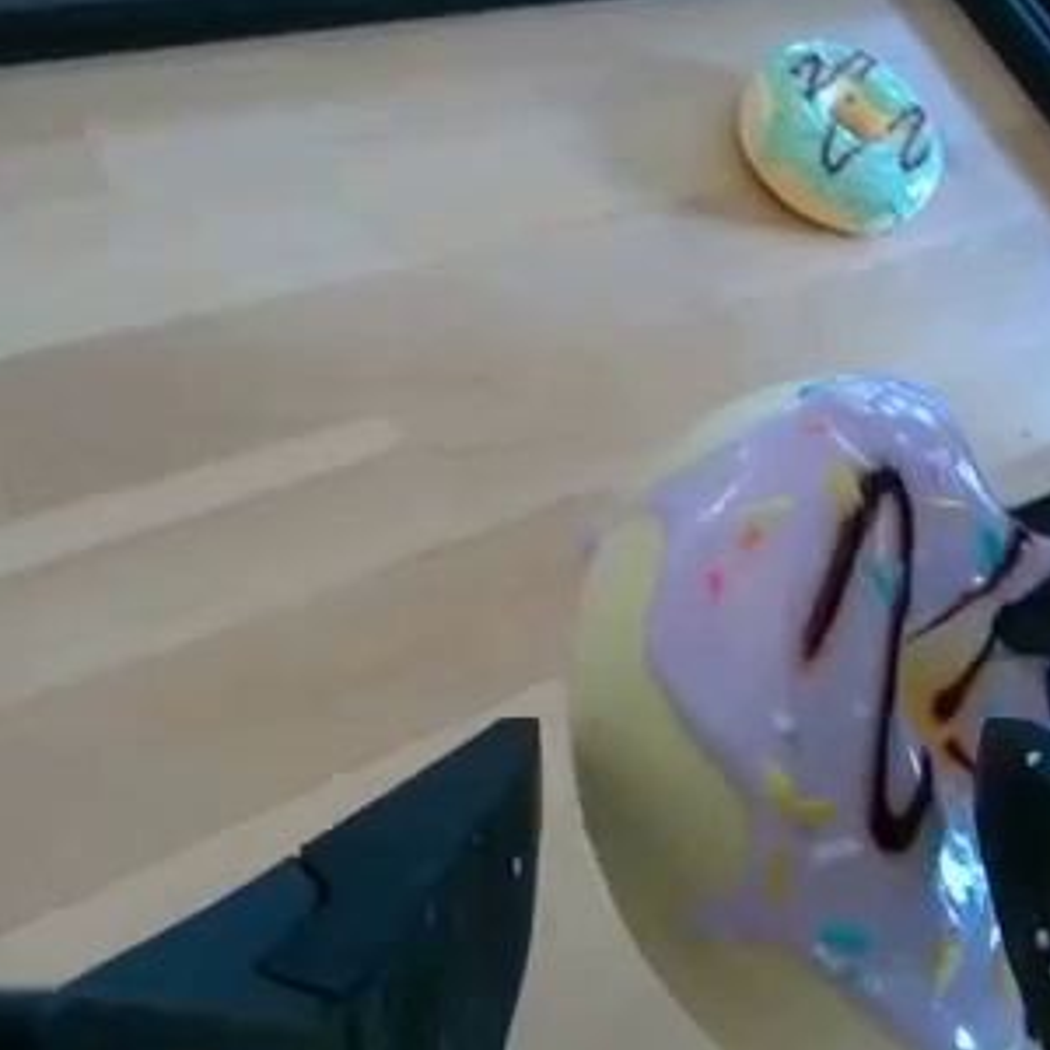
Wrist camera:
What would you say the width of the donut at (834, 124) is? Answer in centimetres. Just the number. 8
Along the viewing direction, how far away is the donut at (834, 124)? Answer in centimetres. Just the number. 43
